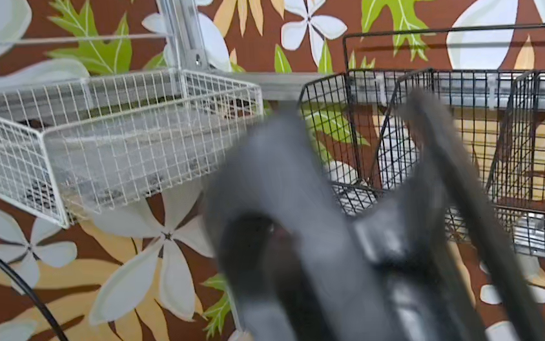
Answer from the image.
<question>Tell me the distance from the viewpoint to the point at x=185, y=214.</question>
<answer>Around 75.9 cm.</answer>
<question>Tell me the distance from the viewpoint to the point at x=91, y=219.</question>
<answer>Around 65.6 cm.</answer>
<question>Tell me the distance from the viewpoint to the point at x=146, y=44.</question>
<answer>Around 70.2 cm.</answer>
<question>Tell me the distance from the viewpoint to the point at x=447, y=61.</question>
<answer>Around 46.6 cm.</answer>
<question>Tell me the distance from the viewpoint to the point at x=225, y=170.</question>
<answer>Around 6.8 cm.</answer>
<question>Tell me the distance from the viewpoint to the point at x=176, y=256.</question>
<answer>Around 75.0 cm.</answer>
